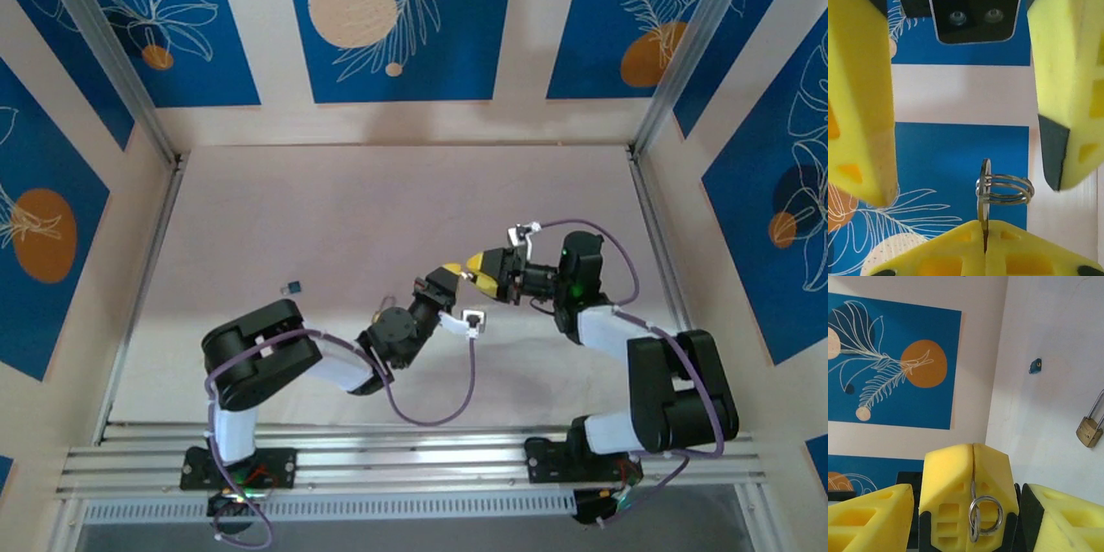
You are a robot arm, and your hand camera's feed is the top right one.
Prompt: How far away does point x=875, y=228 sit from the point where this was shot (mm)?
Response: ~592 millimetres

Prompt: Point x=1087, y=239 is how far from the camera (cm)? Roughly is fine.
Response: ~54 centimetres

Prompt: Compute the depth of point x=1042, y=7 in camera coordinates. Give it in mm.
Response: ~82 millimetres

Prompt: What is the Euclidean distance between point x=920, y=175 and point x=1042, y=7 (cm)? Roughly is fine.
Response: ~54 centimetres

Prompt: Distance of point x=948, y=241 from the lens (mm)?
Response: ~79 millimetres

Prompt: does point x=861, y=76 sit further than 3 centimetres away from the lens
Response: yes

